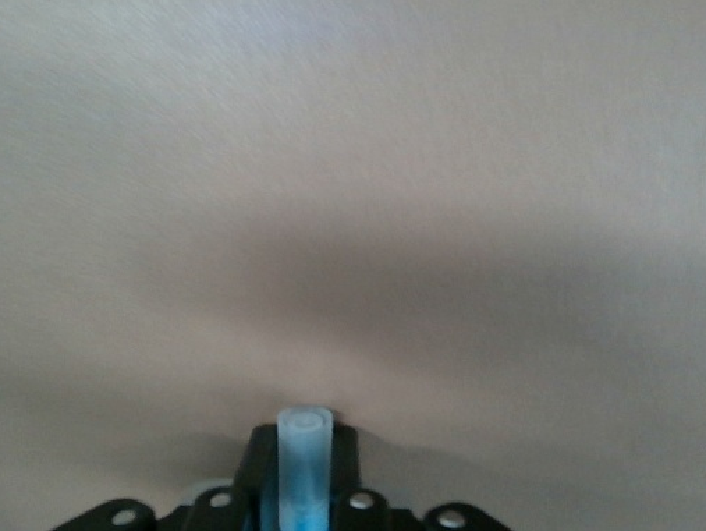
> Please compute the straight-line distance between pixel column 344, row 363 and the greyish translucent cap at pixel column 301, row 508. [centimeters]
4.0
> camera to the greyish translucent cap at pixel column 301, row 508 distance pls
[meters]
0.141
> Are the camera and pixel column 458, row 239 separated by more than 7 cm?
yes
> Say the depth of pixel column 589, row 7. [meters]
0.136
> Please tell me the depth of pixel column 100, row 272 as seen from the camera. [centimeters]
15.0
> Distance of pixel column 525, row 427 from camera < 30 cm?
yes
